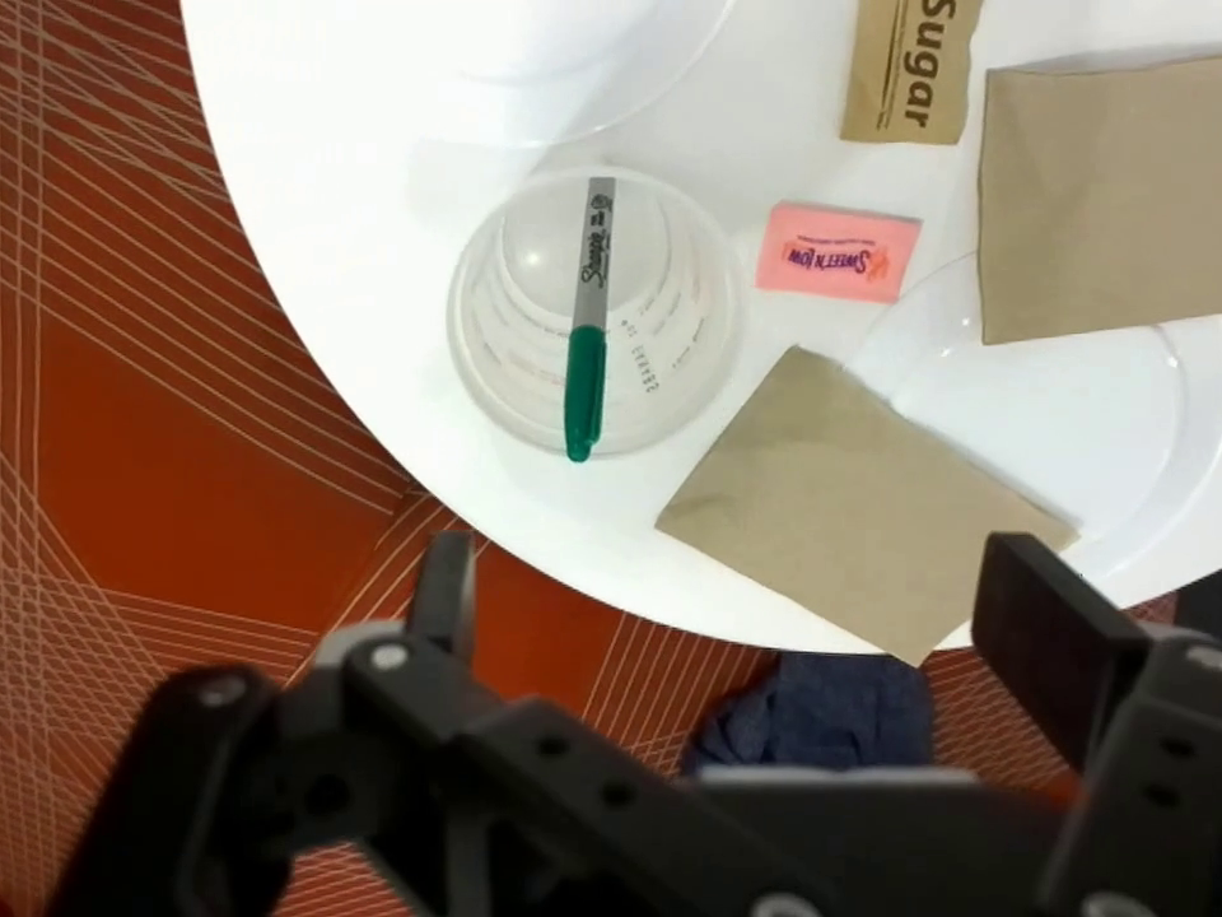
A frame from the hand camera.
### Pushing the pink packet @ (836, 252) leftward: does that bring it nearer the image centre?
yes

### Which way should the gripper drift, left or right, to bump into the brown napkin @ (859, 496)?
right

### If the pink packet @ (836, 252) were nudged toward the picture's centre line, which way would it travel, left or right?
left

